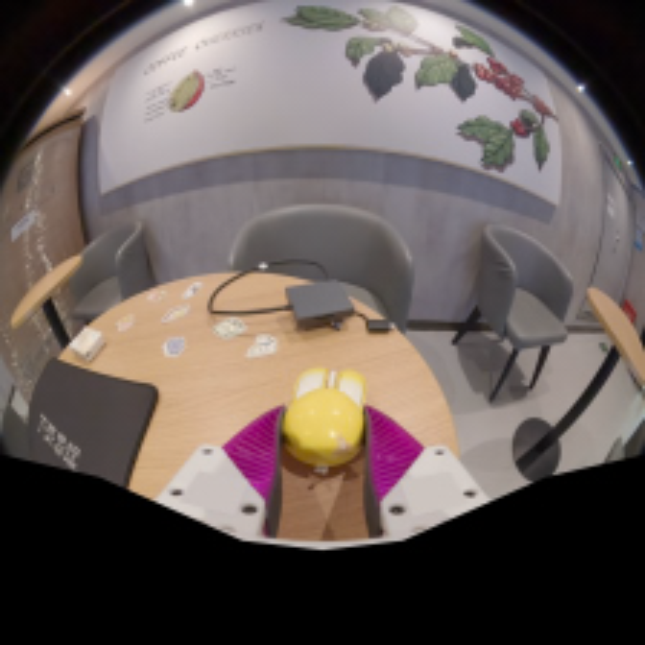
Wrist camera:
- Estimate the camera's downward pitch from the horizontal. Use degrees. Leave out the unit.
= 37
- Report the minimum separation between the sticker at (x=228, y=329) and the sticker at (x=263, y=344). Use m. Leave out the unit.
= 0.024
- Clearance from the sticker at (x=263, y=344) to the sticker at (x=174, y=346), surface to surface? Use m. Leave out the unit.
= 0.077
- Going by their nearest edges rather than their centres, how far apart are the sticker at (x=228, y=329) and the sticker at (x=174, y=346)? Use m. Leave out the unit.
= 0.040
